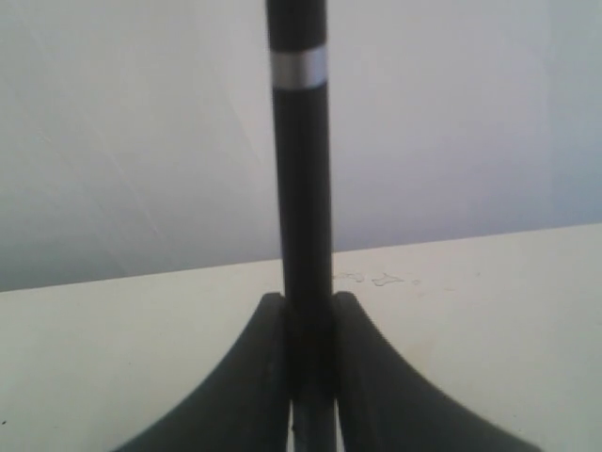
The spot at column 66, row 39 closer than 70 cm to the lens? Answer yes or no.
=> yes
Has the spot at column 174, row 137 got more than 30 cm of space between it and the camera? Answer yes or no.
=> yes
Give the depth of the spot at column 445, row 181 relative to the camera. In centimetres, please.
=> Close to 41.7 cm.
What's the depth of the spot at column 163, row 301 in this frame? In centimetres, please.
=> It's 39.5 cm away.
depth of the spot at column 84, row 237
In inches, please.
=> Its depth is about 21.5 in.
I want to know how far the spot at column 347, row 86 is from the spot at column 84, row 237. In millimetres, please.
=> Approximately 363 mm.
